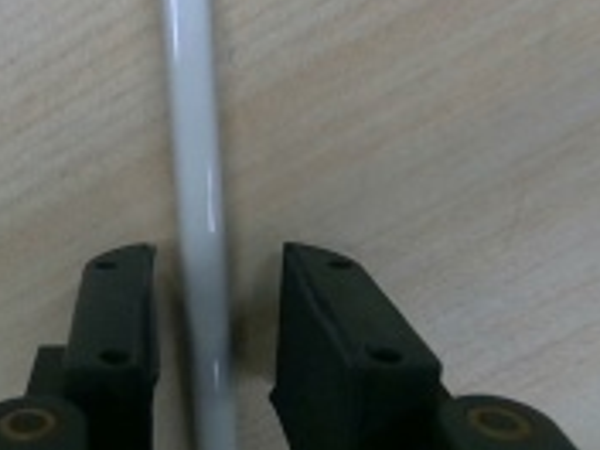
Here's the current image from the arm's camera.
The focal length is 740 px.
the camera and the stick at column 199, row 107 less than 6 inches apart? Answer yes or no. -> Yes.
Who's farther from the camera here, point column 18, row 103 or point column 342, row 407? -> Point column 18, row 103.
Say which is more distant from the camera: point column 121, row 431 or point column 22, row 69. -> Point column 22, row 69.
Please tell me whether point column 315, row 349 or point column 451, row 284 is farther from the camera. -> Point column 451, row 284.
